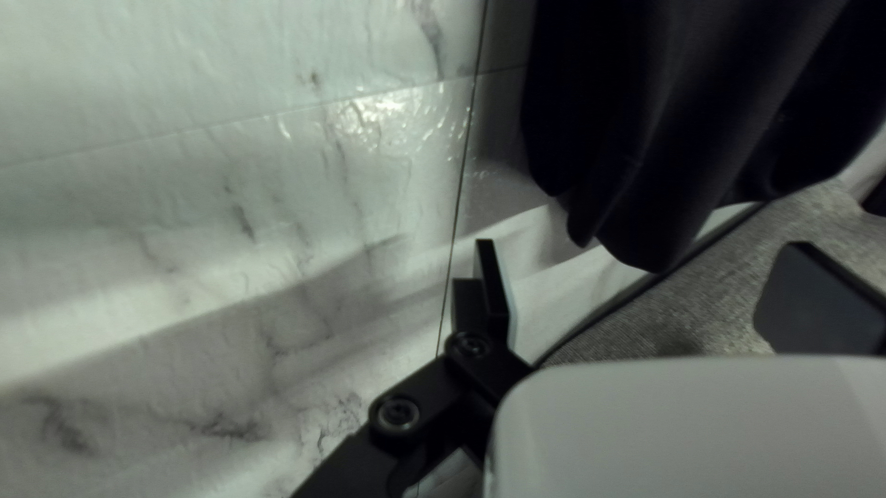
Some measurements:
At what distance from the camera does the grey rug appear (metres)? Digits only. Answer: 0.287
